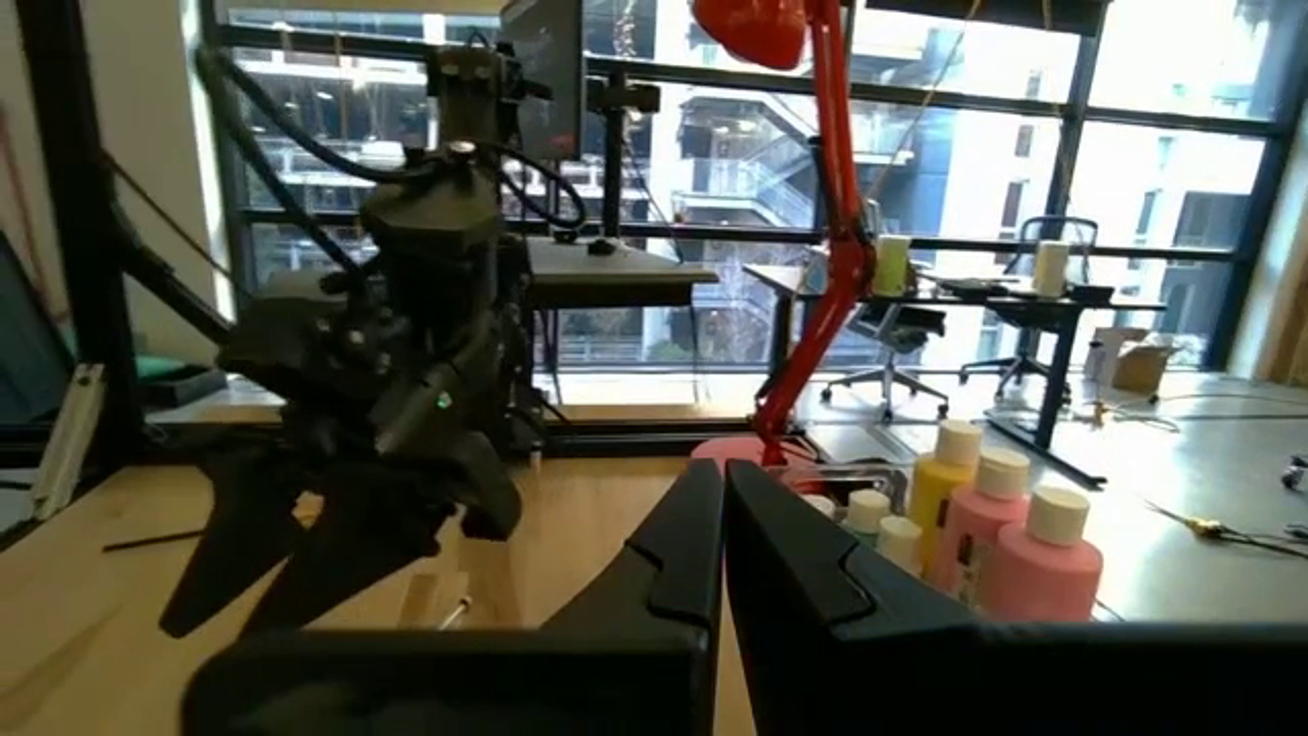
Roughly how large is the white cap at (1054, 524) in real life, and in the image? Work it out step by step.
Actual size ≈ 2.8 cm
Opposite edges: (1050, 543), (1063, 490)
Size in the image = √((1063 - 1050)² + (543 - 490)²) = 55 px
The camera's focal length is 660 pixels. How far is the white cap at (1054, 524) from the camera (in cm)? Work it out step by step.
Depth = focal length × actual size / size in the image = 660 × 2.8 / 55 = 33.6 cm
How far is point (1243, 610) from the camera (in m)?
1.96
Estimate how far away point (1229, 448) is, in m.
3.24
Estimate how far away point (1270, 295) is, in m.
4.25
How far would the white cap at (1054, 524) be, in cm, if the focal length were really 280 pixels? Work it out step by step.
Depth = focal length × actual size / size in the image = 280 × 2.8 / 55 = 14.3 cm
